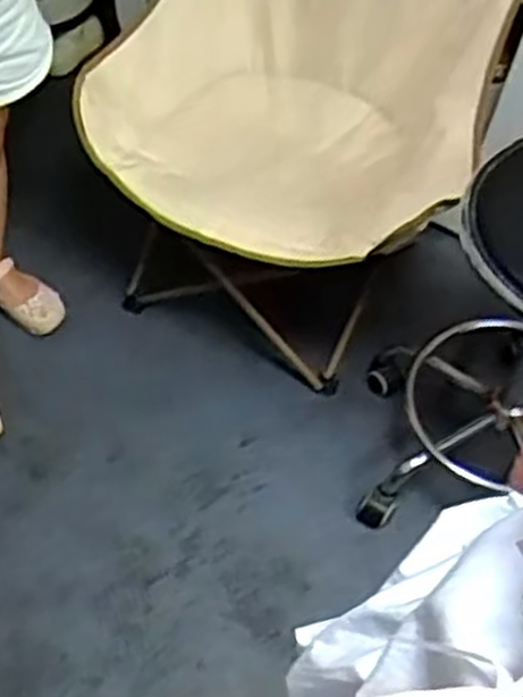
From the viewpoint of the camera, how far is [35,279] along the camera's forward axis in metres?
1.82

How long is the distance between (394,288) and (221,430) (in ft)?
1.46

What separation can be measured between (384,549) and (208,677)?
0.38m

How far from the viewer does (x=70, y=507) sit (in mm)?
1552

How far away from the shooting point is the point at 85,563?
58.53 inches

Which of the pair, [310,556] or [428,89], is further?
[428,89]

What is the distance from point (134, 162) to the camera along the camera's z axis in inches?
62.20

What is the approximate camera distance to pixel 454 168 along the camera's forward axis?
1483mm

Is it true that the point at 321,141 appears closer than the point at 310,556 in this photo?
No

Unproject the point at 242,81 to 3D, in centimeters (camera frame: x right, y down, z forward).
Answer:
(-4.4, -47.3, 173.0)

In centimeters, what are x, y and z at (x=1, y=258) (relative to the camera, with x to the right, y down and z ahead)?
(-53.1, -18.2, 181.3)

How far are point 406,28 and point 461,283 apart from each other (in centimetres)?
47.2

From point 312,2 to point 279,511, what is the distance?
0.90 metres

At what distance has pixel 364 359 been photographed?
1.78 m

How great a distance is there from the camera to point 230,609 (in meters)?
1.45

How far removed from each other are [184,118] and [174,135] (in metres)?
0.04

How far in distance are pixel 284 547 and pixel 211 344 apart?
0.45 metres

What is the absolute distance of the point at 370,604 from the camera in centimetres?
48.9

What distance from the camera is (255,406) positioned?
171.1 centimetres

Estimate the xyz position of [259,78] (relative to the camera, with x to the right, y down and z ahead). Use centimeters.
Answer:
(-1.3, -47.8, 174.0)

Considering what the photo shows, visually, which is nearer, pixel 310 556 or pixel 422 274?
pixel 310 556
